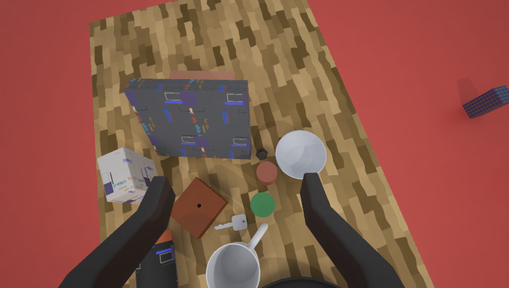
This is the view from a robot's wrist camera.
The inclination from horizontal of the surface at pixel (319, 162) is 52 degrees.
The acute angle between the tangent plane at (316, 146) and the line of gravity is 39 degrees.
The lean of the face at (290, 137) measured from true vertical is 38 degrees.
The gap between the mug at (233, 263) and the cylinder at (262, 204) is 0.3 inches.
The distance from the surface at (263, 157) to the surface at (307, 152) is 3.1 inches.
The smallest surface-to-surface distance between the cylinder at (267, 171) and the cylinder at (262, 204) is 0.7 inches.
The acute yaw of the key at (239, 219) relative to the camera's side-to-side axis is 12 degrees.
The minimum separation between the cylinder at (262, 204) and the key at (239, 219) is 0.6 inches.
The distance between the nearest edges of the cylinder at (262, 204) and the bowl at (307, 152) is 1.8 inches.
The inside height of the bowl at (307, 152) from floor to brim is 0.9 inches.
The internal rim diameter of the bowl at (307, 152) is 3.2 inches.
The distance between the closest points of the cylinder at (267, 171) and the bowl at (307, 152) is 0.3 inches.
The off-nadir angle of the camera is 17 degrees.
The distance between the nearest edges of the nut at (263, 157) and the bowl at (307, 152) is 0.9 inches.
